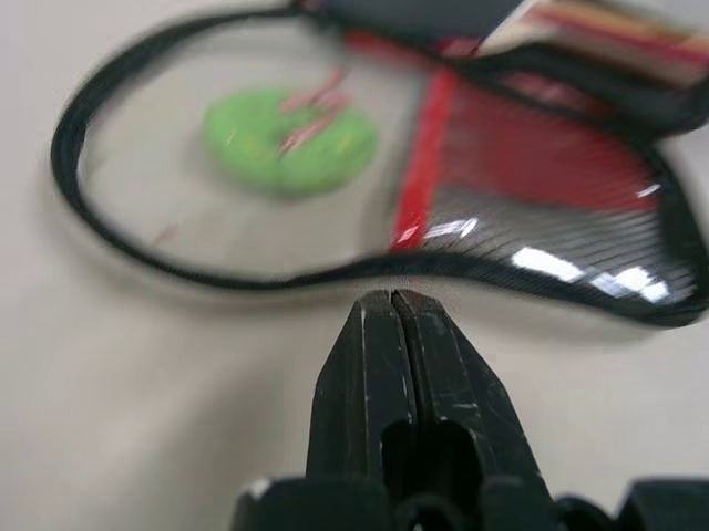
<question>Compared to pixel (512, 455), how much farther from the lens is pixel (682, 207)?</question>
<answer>11.2 cm</answer>
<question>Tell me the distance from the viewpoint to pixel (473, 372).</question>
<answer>6.8 cm</answer>
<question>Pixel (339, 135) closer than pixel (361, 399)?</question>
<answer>no</answer>
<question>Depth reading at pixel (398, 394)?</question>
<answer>6.3 cm</answer>
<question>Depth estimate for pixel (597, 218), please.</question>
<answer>15.8 cm</answer>
